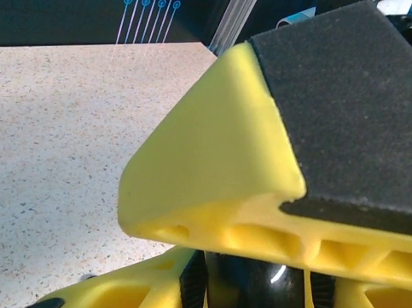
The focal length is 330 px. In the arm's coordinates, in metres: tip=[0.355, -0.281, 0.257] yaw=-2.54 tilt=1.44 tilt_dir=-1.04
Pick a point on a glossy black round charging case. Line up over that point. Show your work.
Glossy black round charging case: at (254, 302)
Where the gripper would land: (258, 265)
Gap right in the picture ≈ -0.007 m
Gap up in the picture ≈ -0.017 m
Picture right, in the arm's axes = (cos(yaw), sin(yaw)) = (cos(-2.54), sin(-2.54)) = (-0.824, -0.566)
Picture up, in the arm's axes = (-sin(yaw), cos(yaw)) = (0.566, -0.824)
Move = gap right * picture right + gap up * picture up = -0.007 * (-0.824, -0.566) + (-0.017) * (0.566, -0.824) = (-0.004, 0.018) m
Target = tip + move = (0.355, -0.281) + (-0.004, 0.018) = (0.351, -0.263) m
Length of the move = sqrt((-0.004)^2 + 0.018^2) = 0.018 m
Already lined up (within 0.02 m)? 0.018 < 0.02, so yes
